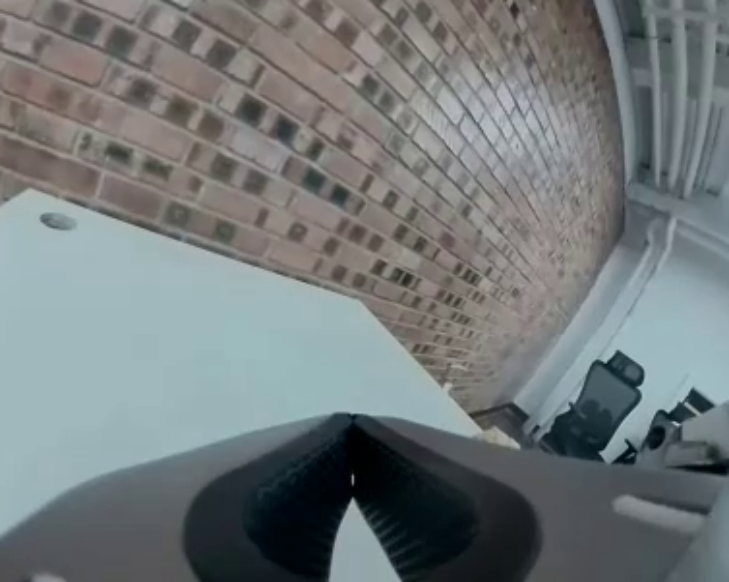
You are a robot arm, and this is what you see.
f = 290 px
Depth-wise, of the surface at [594, 180] and the surface at [596, 329], the nearer is the surface at [594, 180].
The straight-line distance between the surface at [544, 360] and the surface at [596, 329] is 0.64 metres.
The actual distance between the surface at [594, 180] and the surface at [583, 242] is close to 0.50 metres.
Measured from the camera, the surface at [430, 490] is 0.07 metres away.
The actual distance between the surface at [439, 196] and the surface at [277, 74] is close to 0.56 metres.
The distance from the camera to the surface at [439, 196] minus the distance to the surface at [277, 74] comes out to 0.38 metres.
The surface at [544, 360] is at a depth of 2.89 metres.
